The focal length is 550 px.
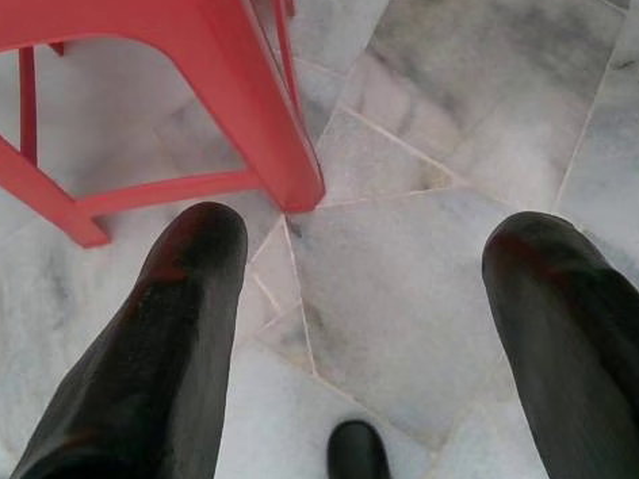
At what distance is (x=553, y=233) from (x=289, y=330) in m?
0.611

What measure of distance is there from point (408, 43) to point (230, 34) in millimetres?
449

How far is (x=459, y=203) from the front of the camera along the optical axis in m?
0.707

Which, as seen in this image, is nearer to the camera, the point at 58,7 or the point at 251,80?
the point at 58,7

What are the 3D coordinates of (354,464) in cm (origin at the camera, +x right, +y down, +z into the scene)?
(3.9, 25.1, 62.4)

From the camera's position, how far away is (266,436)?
2.179ft

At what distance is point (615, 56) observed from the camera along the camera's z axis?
0.738 m

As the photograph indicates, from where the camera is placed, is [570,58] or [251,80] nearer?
[251,80]

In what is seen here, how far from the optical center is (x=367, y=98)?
74.6cm

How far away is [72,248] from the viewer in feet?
2.393

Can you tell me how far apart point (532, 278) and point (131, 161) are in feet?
2.405

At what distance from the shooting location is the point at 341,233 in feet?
2.323

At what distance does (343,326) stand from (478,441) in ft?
0.673

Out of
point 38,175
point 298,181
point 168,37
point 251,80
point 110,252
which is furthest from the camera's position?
point 110,252

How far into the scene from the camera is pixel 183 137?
751mm

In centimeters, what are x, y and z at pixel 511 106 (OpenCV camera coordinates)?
(25.7, -17.9, 73.1)

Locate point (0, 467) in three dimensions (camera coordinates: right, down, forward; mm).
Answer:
(-386, 276, 681)

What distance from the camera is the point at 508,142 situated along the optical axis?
720mm

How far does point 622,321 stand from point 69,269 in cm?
75.0

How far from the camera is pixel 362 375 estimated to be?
670mm

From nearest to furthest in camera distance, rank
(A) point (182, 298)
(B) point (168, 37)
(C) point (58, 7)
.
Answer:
1. (A) point (182, 298)
2. (C) point (58, 7)
3. (B) point (168, 37)

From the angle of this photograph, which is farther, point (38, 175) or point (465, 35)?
point (465, 35)

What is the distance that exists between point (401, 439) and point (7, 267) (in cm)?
54.8
